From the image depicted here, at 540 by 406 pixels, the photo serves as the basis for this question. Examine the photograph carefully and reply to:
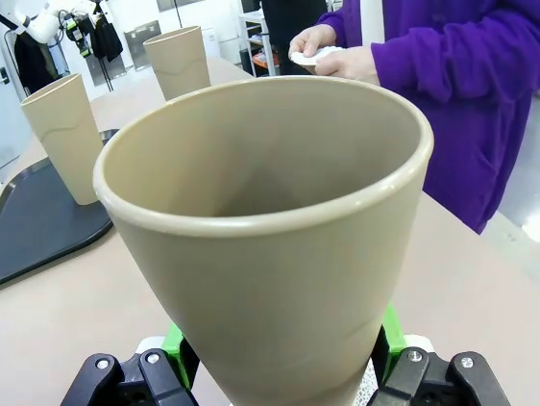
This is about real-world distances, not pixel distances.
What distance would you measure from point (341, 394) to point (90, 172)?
39.5cm

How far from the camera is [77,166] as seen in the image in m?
0.380

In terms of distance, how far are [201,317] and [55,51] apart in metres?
4.138

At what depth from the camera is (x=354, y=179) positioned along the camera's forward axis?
0.364ft

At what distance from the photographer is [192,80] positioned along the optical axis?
46.5 centimetres

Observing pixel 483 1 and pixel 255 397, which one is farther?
pixel 483 1

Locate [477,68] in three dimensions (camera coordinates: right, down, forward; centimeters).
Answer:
(26.8, -17.6, 37.1)

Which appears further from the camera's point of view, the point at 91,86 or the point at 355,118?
the point at 91,86

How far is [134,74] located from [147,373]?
13.719ft

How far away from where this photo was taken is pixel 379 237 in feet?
0.204

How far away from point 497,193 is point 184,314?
2.148 feet

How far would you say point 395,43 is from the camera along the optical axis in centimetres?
40.7

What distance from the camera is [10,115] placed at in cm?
314.8

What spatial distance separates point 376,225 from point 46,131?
0.404 m

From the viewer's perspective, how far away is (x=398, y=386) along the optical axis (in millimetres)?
79

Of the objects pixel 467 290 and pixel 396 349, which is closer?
pixel 396 349

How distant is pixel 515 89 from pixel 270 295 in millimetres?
492

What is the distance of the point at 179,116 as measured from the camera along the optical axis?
0.108 meters

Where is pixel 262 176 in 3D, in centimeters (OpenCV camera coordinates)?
(-0.3, -1.0, 12.7)

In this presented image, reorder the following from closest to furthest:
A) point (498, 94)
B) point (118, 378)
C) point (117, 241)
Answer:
point (118, 378), point (117, 241), point (498, 94)

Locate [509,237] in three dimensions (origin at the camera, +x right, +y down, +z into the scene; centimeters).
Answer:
(109.2, 15.1, 131.1)

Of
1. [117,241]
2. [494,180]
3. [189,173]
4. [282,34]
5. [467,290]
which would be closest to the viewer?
[189,173]

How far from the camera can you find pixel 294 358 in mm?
79
